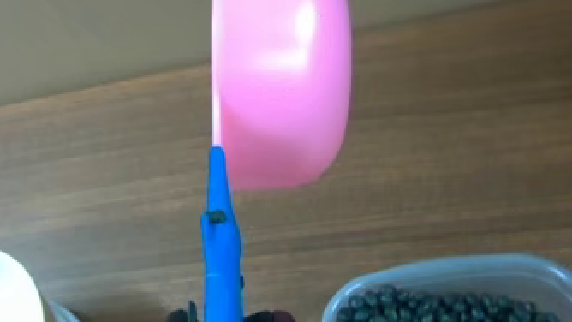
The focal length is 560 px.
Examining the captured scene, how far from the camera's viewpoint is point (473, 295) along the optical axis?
37.2 cm

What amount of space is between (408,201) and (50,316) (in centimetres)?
28.7

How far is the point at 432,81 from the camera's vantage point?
532mm

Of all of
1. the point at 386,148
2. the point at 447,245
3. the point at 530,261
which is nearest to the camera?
the point at 530,261

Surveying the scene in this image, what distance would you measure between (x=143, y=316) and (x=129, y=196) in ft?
0.389

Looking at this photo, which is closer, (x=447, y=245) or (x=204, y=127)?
(x=447, y=245)

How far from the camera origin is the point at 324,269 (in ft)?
1.464

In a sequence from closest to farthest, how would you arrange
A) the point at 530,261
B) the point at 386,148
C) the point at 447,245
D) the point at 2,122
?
the point at 530,261
the point at 447,245
the point at 386,148
the point at 2,122

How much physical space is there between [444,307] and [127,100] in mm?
382

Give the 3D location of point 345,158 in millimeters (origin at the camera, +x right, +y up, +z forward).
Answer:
(51, 3, 501)

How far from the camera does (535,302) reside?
1.213 feet

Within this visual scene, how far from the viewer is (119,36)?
56.1 cm

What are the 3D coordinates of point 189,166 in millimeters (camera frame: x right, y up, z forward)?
(-93, -6, 523)

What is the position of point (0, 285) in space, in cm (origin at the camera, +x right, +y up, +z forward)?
(-21.6, -9.5, 40.6)

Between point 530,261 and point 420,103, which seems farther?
point 420,103

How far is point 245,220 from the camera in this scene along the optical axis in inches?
18.94

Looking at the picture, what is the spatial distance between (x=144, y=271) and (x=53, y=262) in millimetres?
90

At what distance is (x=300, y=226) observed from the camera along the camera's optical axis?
470 mm

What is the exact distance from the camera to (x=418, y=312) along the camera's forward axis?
0.356 m

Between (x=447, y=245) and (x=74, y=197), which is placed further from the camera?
(x=74, y=197)

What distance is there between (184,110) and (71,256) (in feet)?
0.591

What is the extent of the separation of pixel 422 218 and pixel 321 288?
0.325 ft

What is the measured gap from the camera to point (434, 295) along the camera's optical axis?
36.6cm
